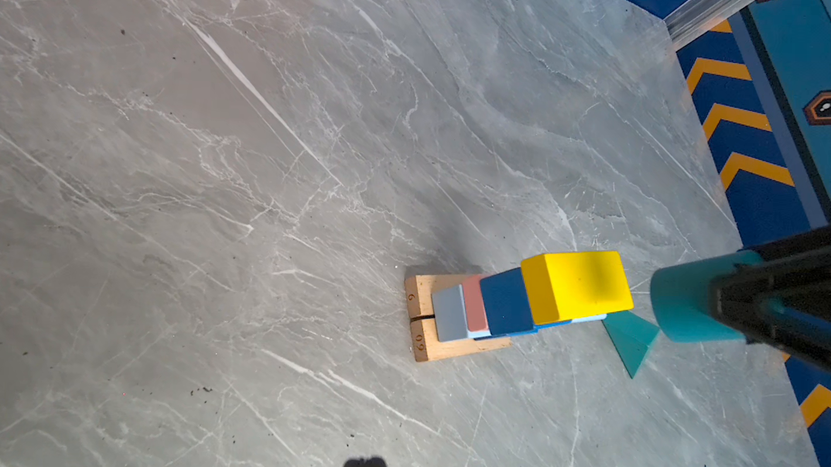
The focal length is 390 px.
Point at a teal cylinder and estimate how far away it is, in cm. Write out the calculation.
Location: (681, 284)
Edges: (705, 259), (709, 340)
Span in the image = sqrt((709 - 705)^2 + (340 - 259)^2) = 81 px
True span: about 2.9 cm
Distance = focal length * true span / span in the image = 390 * 2.9 / 81 = 14.0 cm
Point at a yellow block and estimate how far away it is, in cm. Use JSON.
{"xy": [576, 286], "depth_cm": 18.9}
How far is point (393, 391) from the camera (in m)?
0.246
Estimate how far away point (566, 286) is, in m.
0.185
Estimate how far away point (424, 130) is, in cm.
31.8
